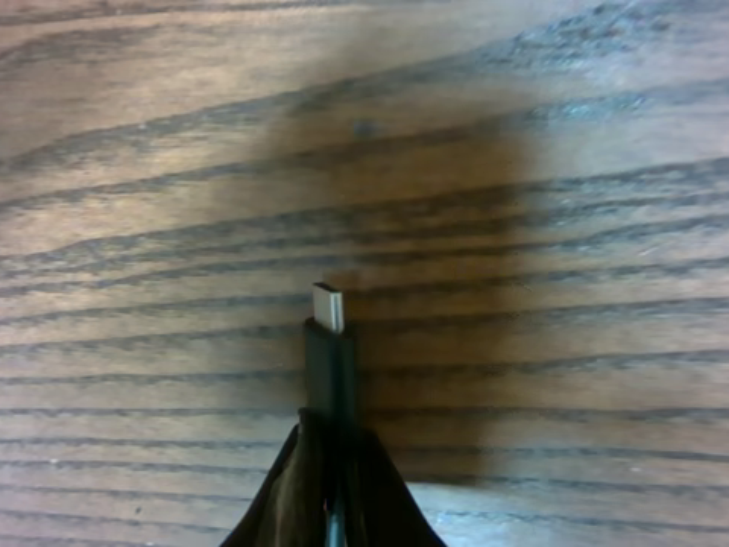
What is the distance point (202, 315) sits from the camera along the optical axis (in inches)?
3.88

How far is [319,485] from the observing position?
0.229 feet

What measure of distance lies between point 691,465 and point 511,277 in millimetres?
47

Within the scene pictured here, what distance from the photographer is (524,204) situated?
0.277ft

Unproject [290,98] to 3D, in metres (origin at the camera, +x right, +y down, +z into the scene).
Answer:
(-0.013, -0.031, 0.087)

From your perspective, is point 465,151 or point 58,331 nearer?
point 465,151

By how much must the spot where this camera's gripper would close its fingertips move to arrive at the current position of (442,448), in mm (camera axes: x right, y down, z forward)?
(18, -1, 1)

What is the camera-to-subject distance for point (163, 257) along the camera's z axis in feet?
0.320

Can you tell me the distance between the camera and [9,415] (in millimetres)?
112

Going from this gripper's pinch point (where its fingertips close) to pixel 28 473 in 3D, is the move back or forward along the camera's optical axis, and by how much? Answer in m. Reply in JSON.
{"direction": "forward", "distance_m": 0.020}

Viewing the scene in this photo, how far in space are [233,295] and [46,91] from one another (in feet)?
0.180

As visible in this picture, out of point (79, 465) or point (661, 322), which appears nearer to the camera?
point (661, 322)

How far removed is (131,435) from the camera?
0.352ft

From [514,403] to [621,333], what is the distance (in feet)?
0.073

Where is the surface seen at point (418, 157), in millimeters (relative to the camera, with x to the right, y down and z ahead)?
(9, -20, 86)

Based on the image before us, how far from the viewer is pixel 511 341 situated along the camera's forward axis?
0.089 meters

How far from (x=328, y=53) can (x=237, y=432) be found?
0.076 m

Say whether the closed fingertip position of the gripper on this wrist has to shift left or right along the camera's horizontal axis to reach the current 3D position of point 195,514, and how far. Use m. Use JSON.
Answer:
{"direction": "left", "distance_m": 0.035}

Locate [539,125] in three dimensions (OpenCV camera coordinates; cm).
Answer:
(2.9, -2.4, 8.2)

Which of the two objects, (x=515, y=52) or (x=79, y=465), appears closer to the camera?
(x=515, y=52)

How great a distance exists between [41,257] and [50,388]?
3.0 centimetres

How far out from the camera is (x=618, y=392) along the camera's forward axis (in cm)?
8.8

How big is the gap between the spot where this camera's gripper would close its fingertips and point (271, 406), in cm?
1.8

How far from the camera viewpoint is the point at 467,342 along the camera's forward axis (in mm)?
91
